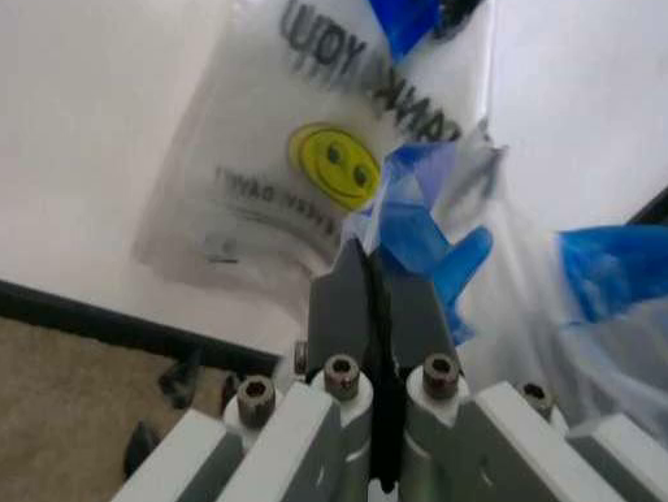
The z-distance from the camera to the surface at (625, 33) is 47.5 centimetres.
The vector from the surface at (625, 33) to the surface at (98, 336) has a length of 72.2 centimetres.
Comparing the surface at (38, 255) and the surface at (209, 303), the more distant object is the surface at (209, 303).
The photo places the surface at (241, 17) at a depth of 33.1 centimetres.
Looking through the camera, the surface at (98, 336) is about 58.6 centimetres away.
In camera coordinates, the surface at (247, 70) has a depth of 36.1 centimetres.
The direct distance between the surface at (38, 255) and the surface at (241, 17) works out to 35.3 centimetres.
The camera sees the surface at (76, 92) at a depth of 39.4 centimetres.
